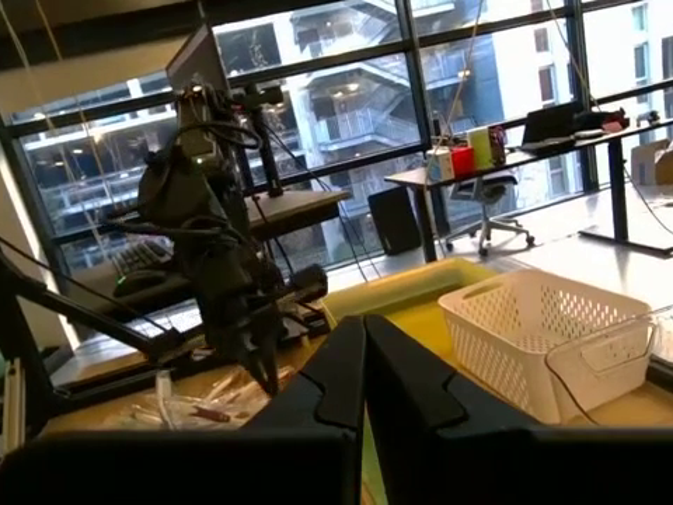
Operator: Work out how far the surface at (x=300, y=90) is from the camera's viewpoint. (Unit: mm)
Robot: About 3576 mm.
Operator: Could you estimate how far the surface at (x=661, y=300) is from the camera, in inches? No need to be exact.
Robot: About 89 in.
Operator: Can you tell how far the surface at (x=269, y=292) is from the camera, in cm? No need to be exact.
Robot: About 42 cm.
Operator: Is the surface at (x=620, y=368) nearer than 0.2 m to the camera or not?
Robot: No.
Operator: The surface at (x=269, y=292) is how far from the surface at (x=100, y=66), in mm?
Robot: About 3610 mm.
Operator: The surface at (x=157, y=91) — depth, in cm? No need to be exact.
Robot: About 341 cm.
